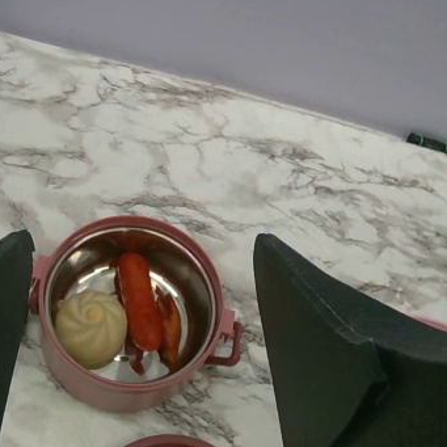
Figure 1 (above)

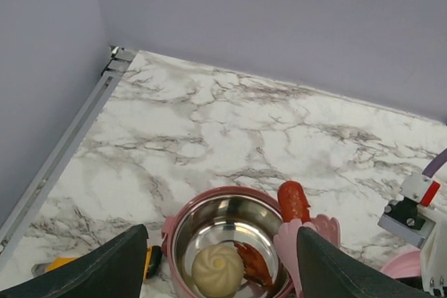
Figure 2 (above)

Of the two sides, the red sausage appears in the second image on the right.
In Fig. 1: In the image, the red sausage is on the left.
